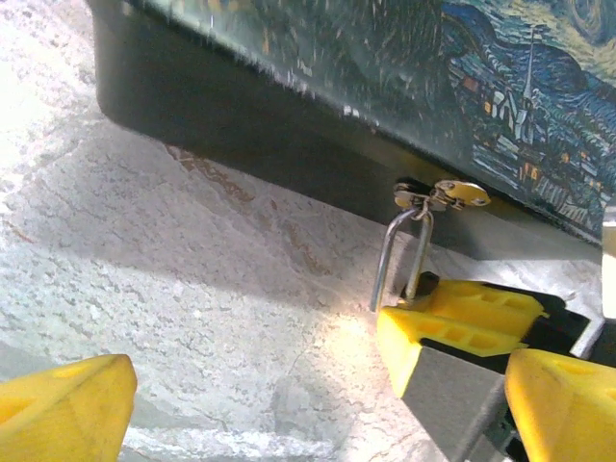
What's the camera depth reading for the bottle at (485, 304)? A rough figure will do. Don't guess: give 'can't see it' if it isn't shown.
can't see it
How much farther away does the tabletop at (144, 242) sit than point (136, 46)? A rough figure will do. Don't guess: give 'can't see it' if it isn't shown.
0.06 m
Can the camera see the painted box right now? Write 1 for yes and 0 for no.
1
